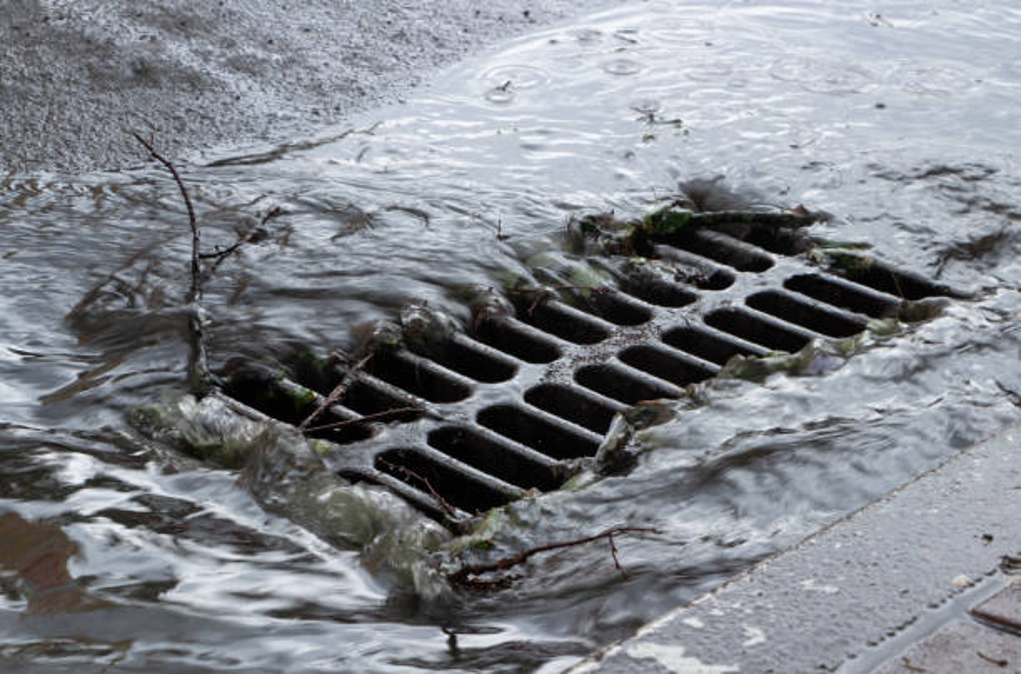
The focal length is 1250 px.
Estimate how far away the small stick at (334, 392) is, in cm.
310.5
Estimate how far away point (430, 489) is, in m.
2.715
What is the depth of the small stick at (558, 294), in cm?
368.0
